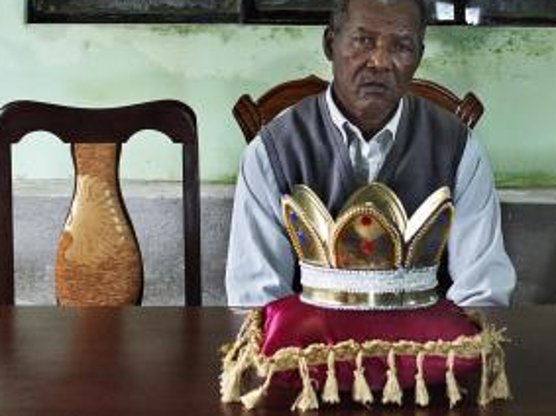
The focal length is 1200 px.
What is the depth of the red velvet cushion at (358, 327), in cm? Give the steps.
Opposite edges: (261, 324), (480, 330)
Actual size ≈ 27.6 cm
Size in the image = √((480 − 261)² + (330 − 324)²) = 219 px
Depth = focal length × actual size ÷ size in the image = 1200 × 27.6 ÷ 219 = 151.2 cm
